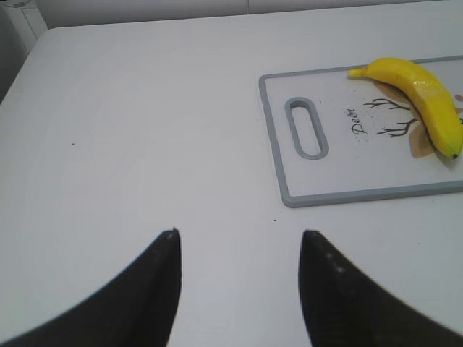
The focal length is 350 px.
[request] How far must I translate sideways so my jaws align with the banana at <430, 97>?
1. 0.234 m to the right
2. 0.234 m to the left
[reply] 1
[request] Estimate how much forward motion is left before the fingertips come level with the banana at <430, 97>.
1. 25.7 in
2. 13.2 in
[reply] 2
